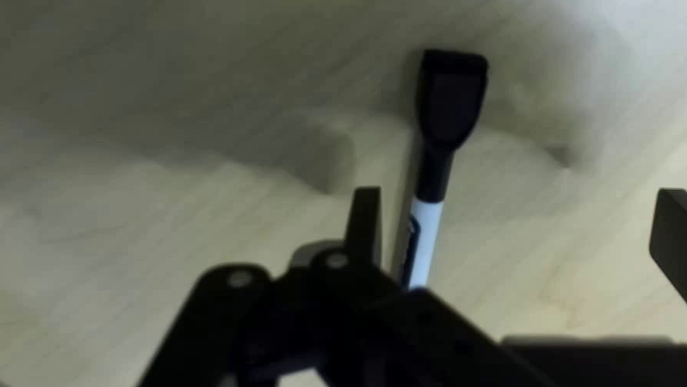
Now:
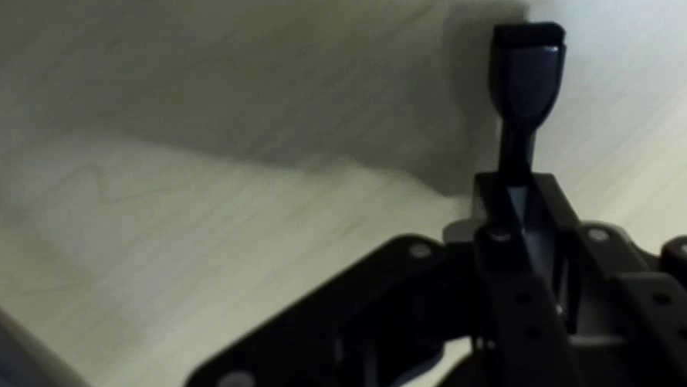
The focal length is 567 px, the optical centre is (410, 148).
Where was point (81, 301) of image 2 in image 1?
[29, 335]
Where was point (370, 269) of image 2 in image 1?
on the gripper
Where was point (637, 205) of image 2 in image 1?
[575, 238]
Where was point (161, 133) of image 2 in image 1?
[95, 179]
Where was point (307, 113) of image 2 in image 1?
[237, 157]
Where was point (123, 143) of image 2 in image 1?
[59, 189]
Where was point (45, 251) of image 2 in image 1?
out of view
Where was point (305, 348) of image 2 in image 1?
on the gripper
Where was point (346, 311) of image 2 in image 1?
on the gripper
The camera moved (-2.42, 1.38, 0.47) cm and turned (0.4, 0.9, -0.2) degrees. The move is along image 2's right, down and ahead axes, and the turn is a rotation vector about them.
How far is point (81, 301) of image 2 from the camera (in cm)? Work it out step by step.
Match in image 1: (29, 335)
Lens distortion: small
With the camera's turn undone = (29, 335) rotated by (-0.4, -0.9, 0.2) degrees = (14, 340)
Parallax in x = 14 − 81 = -67 px
Pixels from centre = 14 − 410 = -396 px
Depth = (focal length × move right − pixels from centre × move ahead) / parallax = (567 × (-2.42) − (-396) × 0.47) / (-67) = (-1372.14 − (-186.12)) / (-67) = -1186.02 / (-67) = 17.7 cm
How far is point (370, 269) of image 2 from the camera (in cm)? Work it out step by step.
Match in image 1: it moves with the camera, so can't triangulate
Estimated depth ≈ 11.3 cm
